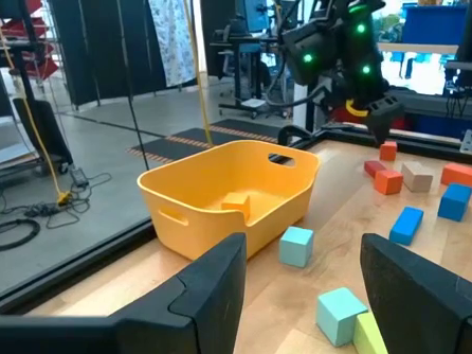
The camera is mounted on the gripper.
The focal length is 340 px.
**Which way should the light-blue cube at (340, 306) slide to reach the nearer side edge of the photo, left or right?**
right

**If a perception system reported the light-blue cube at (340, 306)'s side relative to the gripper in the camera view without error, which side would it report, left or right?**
right

